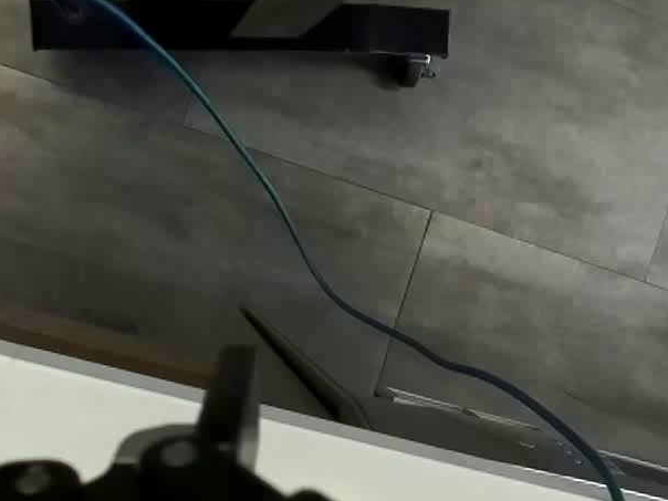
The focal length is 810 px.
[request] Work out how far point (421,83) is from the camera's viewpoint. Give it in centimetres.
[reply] 138 cm
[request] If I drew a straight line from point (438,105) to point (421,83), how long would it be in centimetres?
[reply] 5 cm
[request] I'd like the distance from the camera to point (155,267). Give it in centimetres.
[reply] 132 cm
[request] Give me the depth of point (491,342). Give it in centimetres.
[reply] 145 cm
